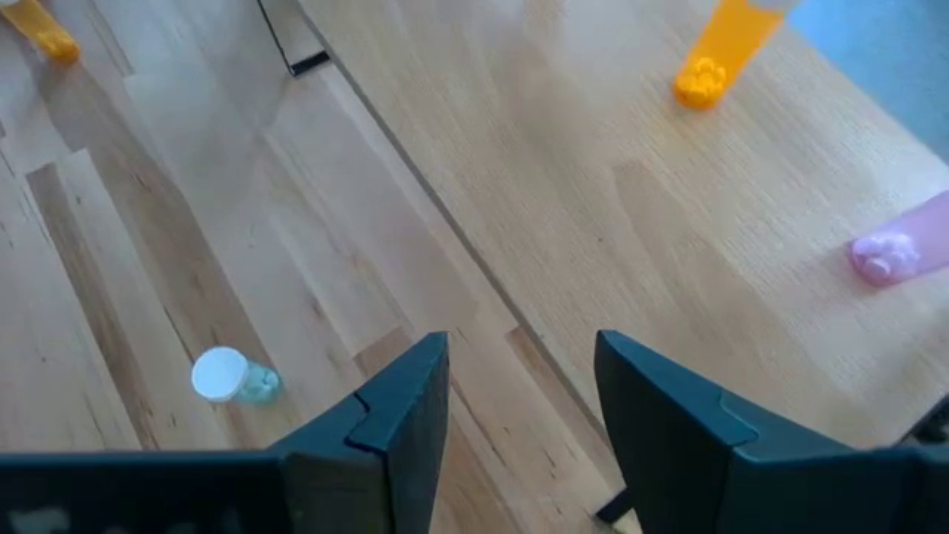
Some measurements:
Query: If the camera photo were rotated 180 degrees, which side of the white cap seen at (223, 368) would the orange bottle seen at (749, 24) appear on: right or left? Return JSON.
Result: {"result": "left"}
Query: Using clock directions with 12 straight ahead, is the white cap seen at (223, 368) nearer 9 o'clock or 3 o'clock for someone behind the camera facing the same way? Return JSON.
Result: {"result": "9 o'clock"}
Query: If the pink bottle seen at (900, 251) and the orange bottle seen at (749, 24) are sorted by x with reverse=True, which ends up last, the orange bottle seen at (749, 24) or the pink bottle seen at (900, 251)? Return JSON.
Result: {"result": "the orange bottle"}
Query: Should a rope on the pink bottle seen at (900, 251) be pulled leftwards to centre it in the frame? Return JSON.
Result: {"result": "yes"}
